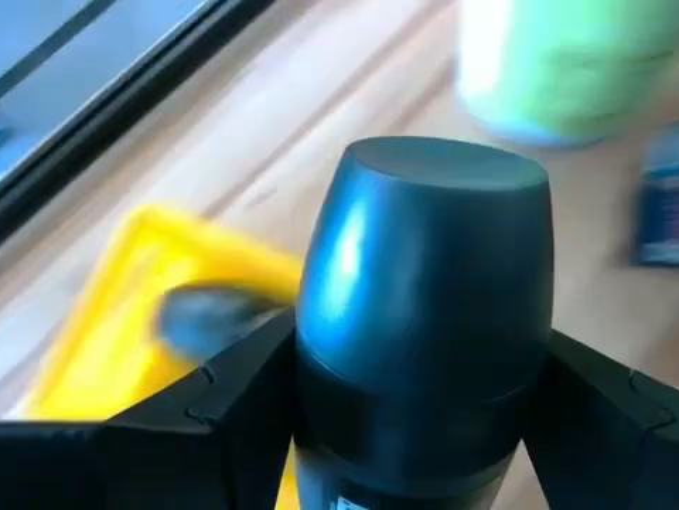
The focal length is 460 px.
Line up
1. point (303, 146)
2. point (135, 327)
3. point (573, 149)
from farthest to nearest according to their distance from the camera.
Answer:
1. point (303, 146)
2. point (573, 149)
3. point (135, 327)

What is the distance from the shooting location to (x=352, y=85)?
0.975ft

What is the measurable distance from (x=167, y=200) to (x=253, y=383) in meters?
0.250

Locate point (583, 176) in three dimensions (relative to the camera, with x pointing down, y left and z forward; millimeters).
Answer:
(-45, -139, 254)

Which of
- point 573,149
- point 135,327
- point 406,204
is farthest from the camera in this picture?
point 573,149

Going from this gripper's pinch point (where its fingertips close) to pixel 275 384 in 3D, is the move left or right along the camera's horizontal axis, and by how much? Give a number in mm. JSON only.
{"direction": "left", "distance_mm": 26}

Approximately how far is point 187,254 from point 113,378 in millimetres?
73

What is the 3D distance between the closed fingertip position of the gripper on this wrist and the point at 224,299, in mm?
133

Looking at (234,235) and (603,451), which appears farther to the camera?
(234,235)

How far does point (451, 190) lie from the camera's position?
0.060 meters

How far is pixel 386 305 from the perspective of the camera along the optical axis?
0.213 feet

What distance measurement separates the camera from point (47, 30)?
4.993 feet

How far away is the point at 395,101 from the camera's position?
28.8 centimetres

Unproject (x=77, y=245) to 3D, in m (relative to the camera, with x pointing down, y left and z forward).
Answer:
(-0.006, 0.167, 0.297)

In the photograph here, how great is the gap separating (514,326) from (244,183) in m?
0.245

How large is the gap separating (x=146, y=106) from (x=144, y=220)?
0.125 meters

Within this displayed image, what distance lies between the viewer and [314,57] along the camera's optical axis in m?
0.309

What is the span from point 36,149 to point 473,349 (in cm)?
33.5

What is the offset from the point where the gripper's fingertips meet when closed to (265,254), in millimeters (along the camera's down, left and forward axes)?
(-20, 49, 105)

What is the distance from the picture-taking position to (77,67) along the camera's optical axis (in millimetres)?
1481

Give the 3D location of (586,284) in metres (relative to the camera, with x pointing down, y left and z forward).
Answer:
(0.015, -0.131, 0.237)

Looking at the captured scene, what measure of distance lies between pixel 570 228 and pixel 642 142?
6.8cm

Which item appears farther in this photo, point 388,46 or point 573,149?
point 388,46

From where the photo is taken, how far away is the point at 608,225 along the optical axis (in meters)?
0.243

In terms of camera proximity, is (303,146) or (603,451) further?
(303,146)

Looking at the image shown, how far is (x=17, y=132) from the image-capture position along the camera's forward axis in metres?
1.439

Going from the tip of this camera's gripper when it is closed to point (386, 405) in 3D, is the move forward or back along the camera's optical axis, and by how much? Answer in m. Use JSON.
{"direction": "back", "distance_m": 0.040}
